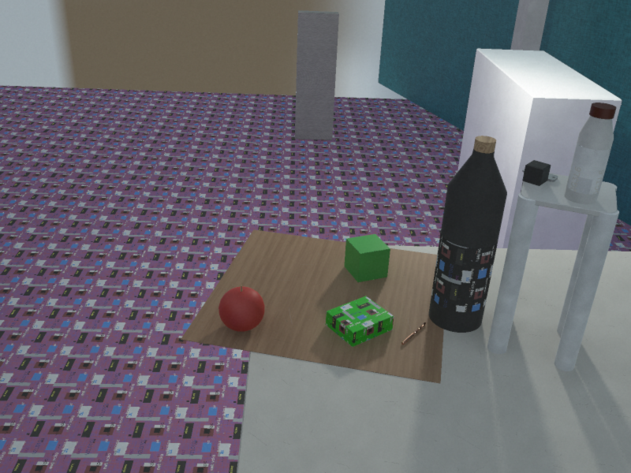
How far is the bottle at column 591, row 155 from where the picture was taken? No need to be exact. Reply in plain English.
The depth is 831 mm.

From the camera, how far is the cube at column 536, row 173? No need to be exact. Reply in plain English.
Maybe 905 mm.

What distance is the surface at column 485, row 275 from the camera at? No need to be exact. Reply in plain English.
Roughly 991 mm from the viewpoint.

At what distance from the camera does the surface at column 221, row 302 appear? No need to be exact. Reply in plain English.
The surface at column 221, row 302 sits about 993 mm away.

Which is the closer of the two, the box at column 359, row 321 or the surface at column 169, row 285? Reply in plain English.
It's the box at column 359, row 321.

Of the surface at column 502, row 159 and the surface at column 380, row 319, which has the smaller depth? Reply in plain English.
The surface at column 380, row 319, it seems.

